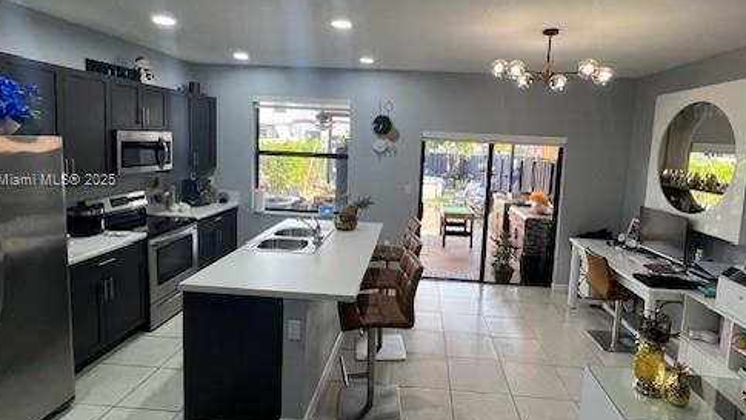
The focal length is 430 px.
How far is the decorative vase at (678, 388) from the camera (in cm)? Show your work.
Edge pixels: (680, 363), (674, 406)
Real size ≈ 17.1 cm
Apparent size = √((680 - 674)² + (406 - 363)²) = 43 px
Distance from the camera = focal length · real size / apparent size = 430 · 17.1 / 43 = 171.0 cm
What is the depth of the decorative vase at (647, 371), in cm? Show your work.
Edge pixels: (654, 342), (645, 395)
Real size ≈ 21.5 cm
Apparent size = √((654 - 645)² + (395 - 342)²) = 54 px
Distance from the camera = focal length · real size / apparent size = 430 · 21.5 / 54 = 171.2 cm
